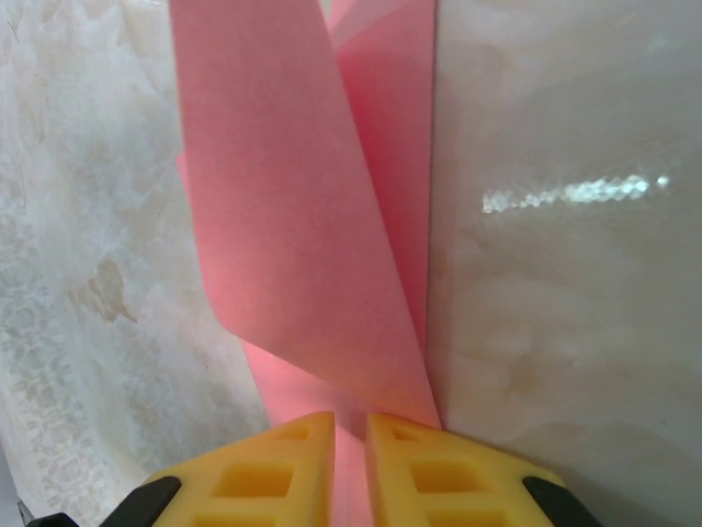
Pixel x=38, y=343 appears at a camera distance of 27.9 cm.
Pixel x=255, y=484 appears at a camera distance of 7.1 cm.
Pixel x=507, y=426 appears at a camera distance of 7.1 cm.
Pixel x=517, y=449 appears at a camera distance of 7.1 cm.
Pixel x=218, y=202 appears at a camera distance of 7.8 cm.
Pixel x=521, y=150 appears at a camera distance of 6.0 cm.
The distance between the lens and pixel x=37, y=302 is 25.7 cm.
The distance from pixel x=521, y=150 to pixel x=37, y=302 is 29.2 cm.
